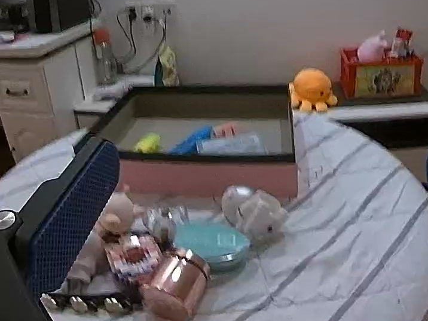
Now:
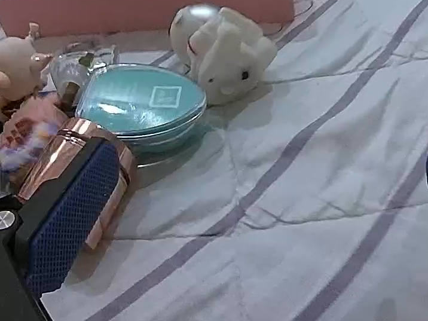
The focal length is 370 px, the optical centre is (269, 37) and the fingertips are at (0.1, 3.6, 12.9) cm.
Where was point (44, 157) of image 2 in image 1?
[160, 268]
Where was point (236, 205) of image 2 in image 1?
[268, 296]
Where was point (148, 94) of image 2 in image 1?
[215, 238]
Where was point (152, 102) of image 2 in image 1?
[219, 243]
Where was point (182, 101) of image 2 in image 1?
[237, 243]
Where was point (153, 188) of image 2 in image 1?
[220, 288]
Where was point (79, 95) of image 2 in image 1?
[171, 236]
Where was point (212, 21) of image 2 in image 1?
[253, 199]
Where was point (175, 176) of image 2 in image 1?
[232, 282]
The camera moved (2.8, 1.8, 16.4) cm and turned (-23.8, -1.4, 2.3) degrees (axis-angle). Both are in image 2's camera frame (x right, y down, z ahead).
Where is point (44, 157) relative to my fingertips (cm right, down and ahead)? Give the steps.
In image 1: (160, 268)
Lens distortion: too large to triangulate
Estimated depth ≈ 14.6 cm
Right of the camera ≈ -10.8 cm
Down from the camera ≈ 5.8 cm
Offset = (right, down, depth) - fingertips = (-10.8, 5.8, 14.6) - (0.1, 3.6, 12.9) = (-10.9, 2.2, 1.7) cm
Would closing now pinch that exact spot? no
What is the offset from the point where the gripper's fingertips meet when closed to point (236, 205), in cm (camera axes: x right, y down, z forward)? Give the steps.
In image 1: (268, 296)
Lens distortion: too large to triangulate
Estimated depth ≈ 16.0 cm
Right of the camera ≈ -1.6 cm
Down from the camera ≈ 7.9 cm
Offset = (right, down, depth) - fingertips = (-1.6, 7.9, 16.0) - (0.1, 3.6, 12.9) = (-1.7, 4.3, 3.1) cm
Would closing now pinch that exact spot? no
